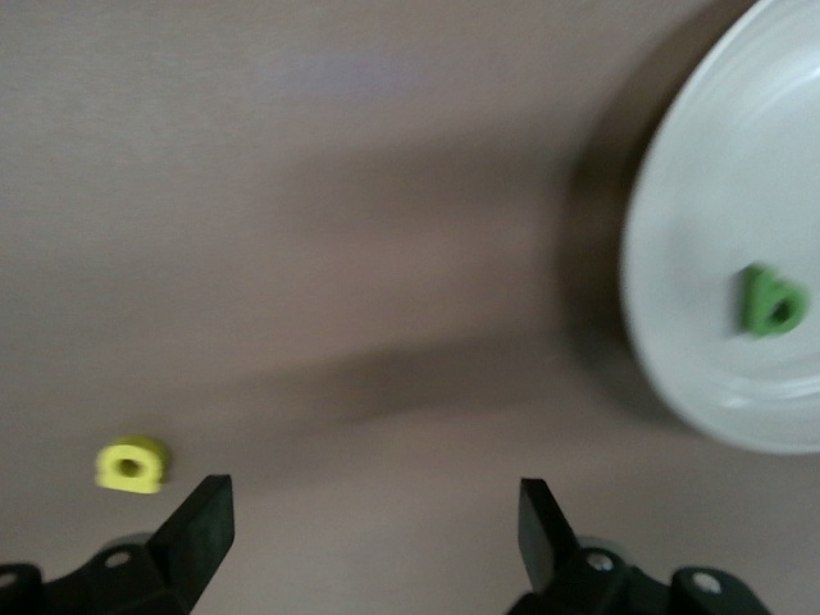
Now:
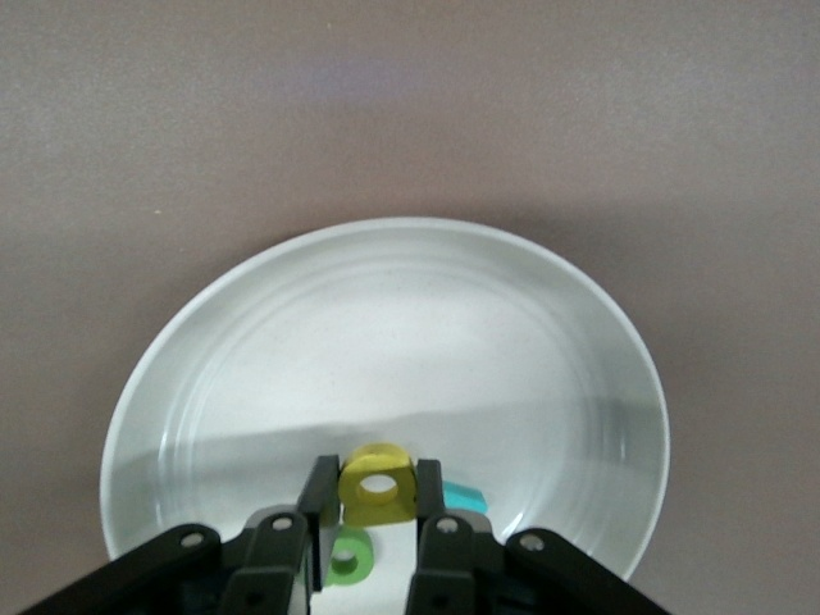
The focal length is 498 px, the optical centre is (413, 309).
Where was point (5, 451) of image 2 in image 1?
[483, 241]
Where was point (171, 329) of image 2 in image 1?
[706, 63]
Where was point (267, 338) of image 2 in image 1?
[729, 91]
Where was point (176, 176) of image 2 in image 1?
out of view
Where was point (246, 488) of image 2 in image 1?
[691, 250]
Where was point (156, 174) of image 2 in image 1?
out of view
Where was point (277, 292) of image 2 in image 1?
[758, 33]
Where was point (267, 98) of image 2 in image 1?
out of view
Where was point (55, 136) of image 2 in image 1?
out of view
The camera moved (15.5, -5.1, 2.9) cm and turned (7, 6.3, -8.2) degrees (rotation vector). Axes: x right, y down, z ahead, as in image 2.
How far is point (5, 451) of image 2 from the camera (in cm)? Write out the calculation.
In image 1: (483, 241)
Lens distortion: small
With the camera's turn undone = (483, 241) rotated by (-7, -6.3, 8.2) degrees = (432, 309)
Shift in x = 432 - 5 = 427 px
Pixels from centre = 432 - 413 = 19 px
Depth = (focal length × move right - pixels from centre × move ahead) / shift = (498 × 15.5 - 19 × 2.9) / 427 = (7719 - 55.1) / 427 = 7663.9 / 427 = 17.9 cm
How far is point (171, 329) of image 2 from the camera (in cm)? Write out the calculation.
In image 1: (706, 63)
Lens distortion: small
With the camera's turn undone = (706, 63) rotated by (-7, -6.3, 8.2) degrees = (650, 181)
Shift in x = 650 - 171 = 479 px
Pixels from centre = 650 - 413 = 237 px
Depth = (focal length × move right - pixels from centre × move ahead) / shift = (498 × 15.5 - 237 × 2.9) / 479 = (7719 - 687.3) / 479 = 7031.7 / 479 = 14.7 cm
